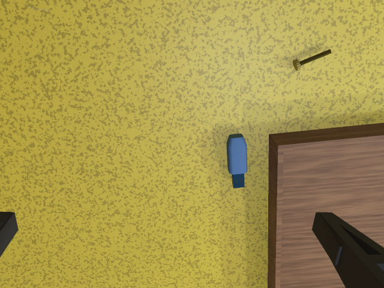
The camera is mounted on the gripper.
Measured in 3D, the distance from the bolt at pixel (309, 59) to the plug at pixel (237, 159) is 7.8 cm.
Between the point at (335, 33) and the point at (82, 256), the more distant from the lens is the point at (82, 256).
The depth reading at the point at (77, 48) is 19.6 cm.
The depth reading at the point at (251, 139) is 22.6 cm.
